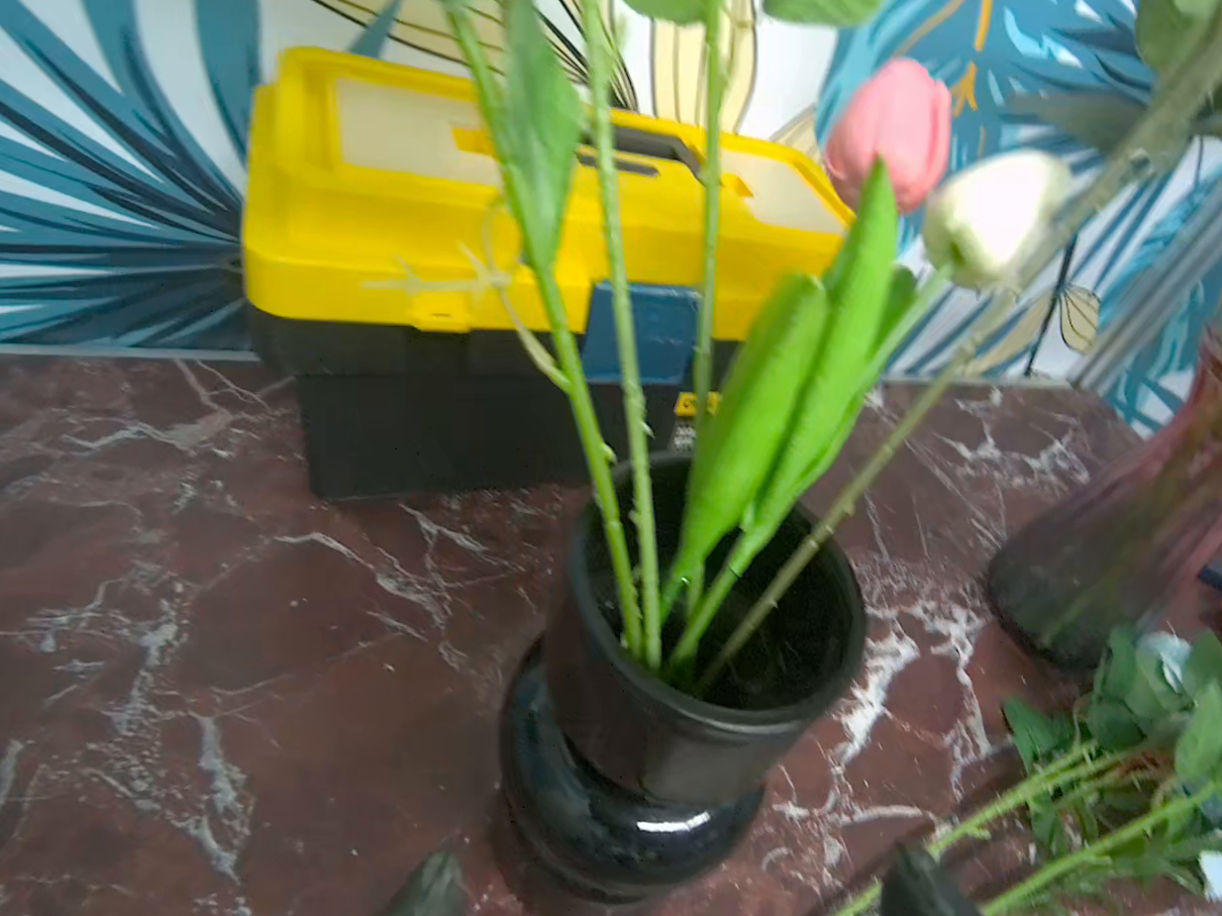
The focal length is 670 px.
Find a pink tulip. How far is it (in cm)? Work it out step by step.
Position in the image: (895, 121)
Edges: (846, 107), (941, 178)
Size in pixels = √((941 - 846)² + (178 - 107)²) = 119 px
True size ≈ 3.8 cm
Distance from the camera = focal length · true size / size in pixels = 670 · 3.8 / 119 = 21.4 cm
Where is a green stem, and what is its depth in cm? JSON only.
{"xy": [1205, 71], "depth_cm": 16.7}
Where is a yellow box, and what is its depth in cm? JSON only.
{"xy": [373, 212], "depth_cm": 27.7}
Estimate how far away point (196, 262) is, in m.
0.42
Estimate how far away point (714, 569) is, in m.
0.24
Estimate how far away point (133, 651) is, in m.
0.30
